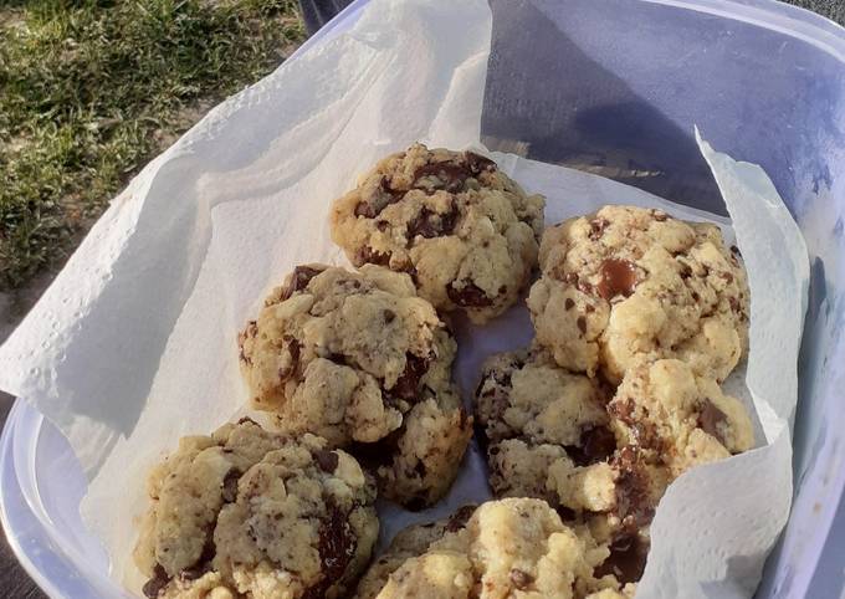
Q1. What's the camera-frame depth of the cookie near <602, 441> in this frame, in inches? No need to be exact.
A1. about 17 inches

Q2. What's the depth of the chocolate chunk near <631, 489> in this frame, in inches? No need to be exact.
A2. about 16 inches

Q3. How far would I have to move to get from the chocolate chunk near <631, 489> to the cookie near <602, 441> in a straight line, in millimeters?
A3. about 21 millimeters

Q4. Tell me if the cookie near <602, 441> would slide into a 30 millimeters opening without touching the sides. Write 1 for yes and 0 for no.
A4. 0

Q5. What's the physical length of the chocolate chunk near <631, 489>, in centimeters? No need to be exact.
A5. about 2 centimeters

